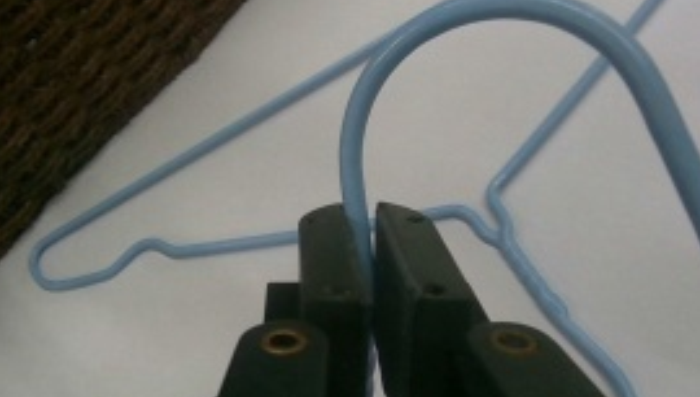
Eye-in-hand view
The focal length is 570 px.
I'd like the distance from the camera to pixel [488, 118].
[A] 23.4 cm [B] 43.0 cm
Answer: A
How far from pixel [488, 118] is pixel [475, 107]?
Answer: 0.8 cm
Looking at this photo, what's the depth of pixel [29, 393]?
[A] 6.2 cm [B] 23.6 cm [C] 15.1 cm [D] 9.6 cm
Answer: B
